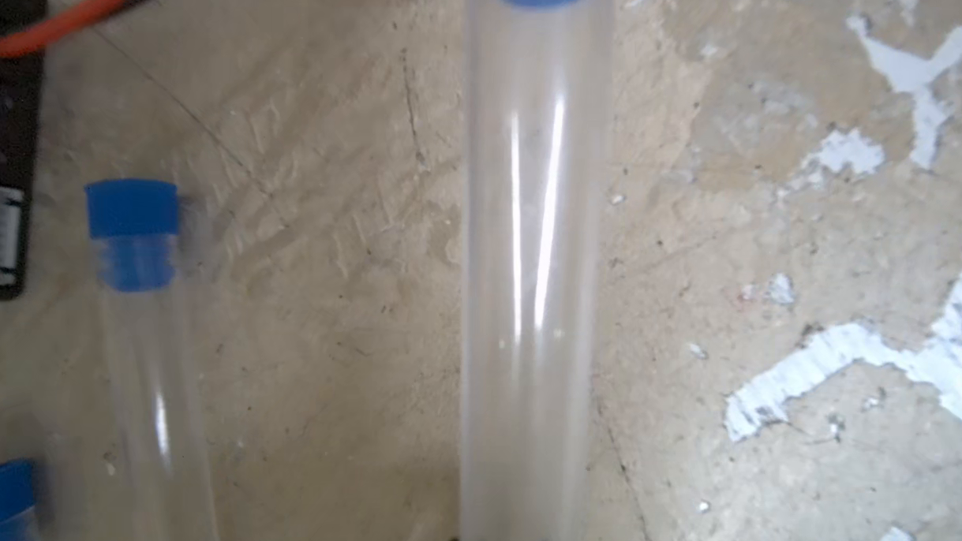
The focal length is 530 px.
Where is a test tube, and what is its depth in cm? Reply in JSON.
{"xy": [135, 207], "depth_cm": 10.6}
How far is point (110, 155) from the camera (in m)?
0.121
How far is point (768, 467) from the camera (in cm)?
11.1
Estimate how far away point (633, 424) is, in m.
0.113
